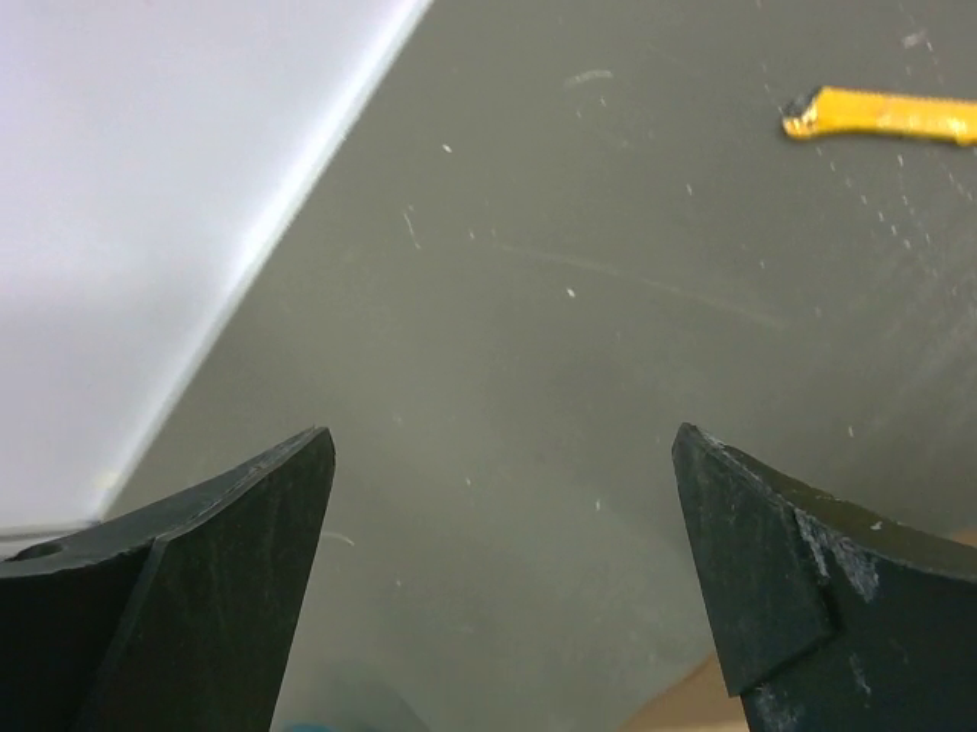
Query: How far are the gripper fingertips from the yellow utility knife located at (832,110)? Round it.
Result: 0.38 m
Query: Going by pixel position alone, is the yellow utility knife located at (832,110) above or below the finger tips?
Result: above
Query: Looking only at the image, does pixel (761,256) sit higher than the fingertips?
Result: yes
